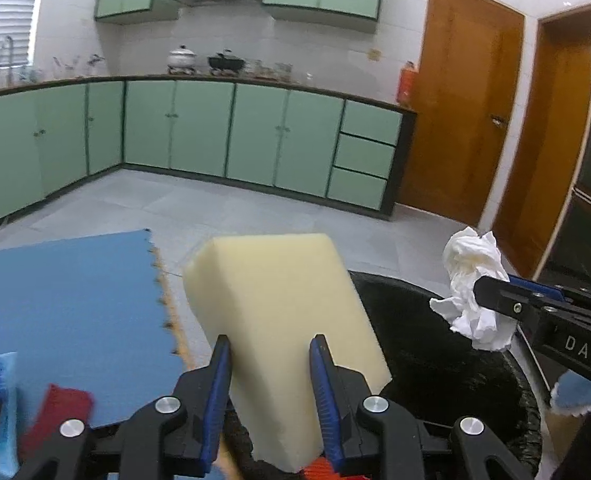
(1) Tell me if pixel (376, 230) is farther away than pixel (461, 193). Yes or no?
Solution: no
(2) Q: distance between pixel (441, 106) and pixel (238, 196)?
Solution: approx 1.72 metres
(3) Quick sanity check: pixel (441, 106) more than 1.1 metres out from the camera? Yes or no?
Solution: yes
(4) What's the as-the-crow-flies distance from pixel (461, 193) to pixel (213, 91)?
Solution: My estimate is 2.08 metres.
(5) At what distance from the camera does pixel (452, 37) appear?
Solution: I'd estimate 1.95 metres.
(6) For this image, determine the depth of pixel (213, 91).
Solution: I'd estimate 1.99 metres.
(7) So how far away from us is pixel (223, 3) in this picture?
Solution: Looks like 2.12 metres.
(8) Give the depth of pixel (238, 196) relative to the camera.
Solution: Somewhere near 2.10 metres.
